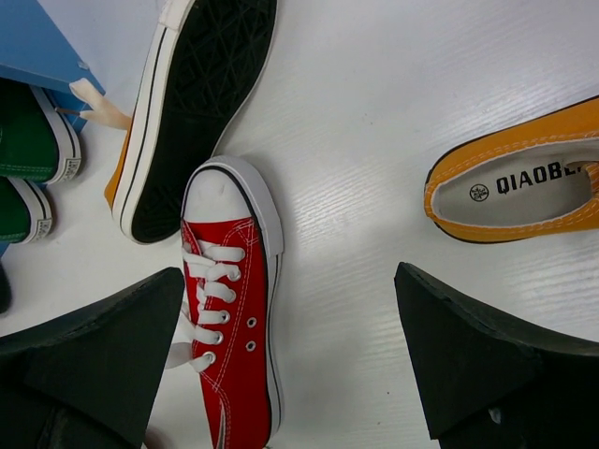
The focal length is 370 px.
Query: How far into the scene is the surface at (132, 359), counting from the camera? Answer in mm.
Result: 105 mm.
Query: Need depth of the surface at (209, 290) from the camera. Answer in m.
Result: 0.265 m.
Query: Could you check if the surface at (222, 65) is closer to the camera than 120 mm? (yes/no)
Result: No.
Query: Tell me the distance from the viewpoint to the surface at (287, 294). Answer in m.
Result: 0.310 m.
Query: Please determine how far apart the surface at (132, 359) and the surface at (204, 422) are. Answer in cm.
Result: 30.0 cm.
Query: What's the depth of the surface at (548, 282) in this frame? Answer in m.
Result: 0.234 m.
